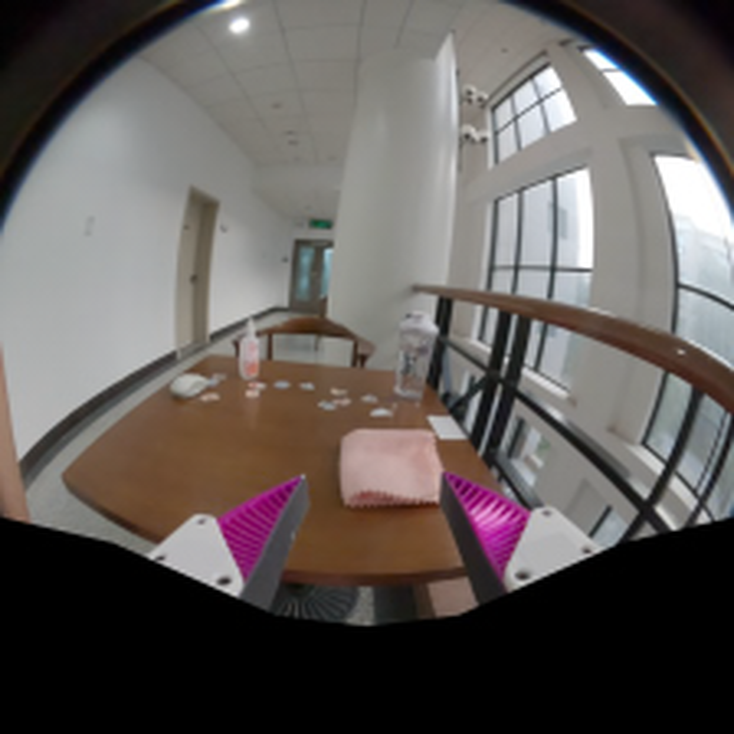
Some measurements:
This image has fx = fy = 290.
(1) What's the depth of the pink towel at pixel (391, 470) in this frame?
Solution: About 0.4m
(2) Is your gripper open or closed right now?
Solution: It's open.
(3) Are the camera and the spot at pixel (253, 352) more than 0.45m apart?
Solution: Yes
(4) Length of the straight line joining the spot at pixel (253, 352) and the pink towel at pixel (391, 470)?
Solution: About 0.5m
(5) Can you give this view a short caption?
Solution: A gripper faces a wooden table with a folded cloth and bottles, beside a railing and tall windows.
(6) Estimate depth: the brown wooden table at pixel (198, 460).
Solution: About 0.4m
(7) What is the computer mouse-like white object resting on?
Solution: It is resting on the wooden table.
